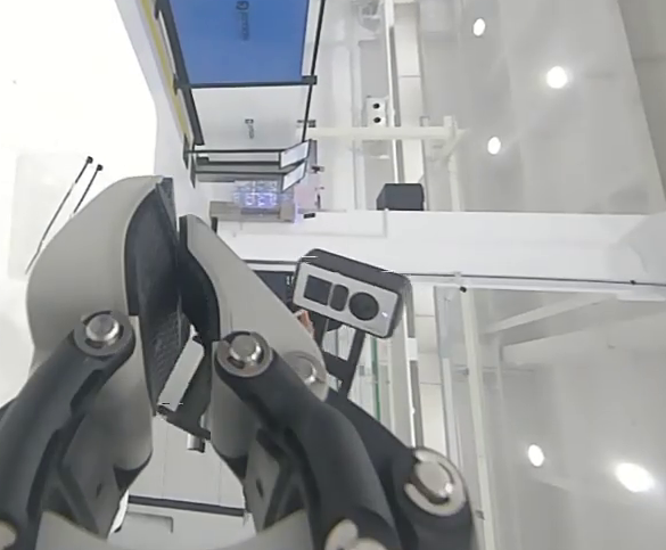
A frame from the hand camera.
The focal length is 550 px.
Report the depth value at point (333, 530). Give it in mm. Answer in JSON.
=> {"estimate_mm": 67}
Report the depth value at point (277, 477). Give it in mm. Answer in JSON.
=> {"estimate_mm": 84}
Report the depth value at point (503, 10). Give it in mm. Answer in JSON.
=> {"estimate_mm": 4685}
